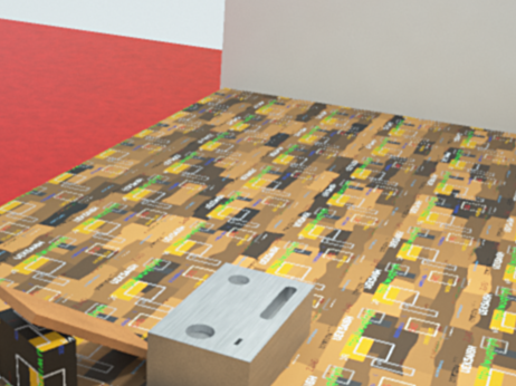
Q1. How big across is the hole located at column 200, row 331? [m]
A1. 0.03

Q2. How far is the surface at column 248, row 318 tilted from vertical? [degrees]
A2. 90

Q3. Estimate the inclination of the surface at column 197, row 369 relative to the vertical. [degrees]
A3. 0

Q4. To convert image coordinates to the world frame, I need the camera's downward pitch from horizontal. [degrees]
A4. 21

